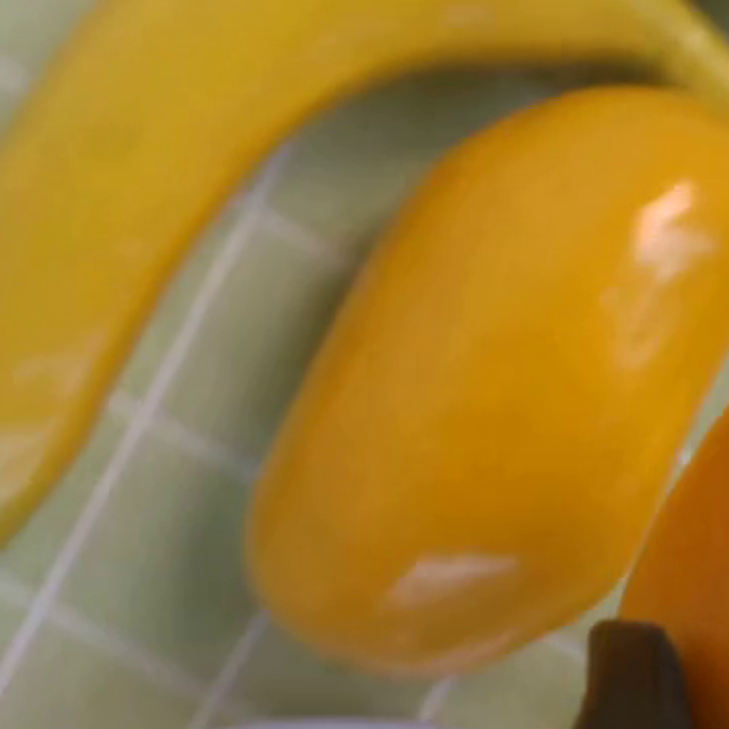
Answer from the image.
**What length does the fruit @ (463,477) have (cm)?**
11.5 centimetres

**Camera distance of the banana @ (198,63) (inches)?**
8.4 inches

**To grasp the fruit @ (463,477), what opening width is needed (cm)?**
6.5 centimetres

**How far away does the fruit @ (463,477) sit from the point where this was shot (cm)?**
20.5 centimetres

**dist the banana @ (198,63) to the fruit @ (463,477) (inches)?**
3.4 inches

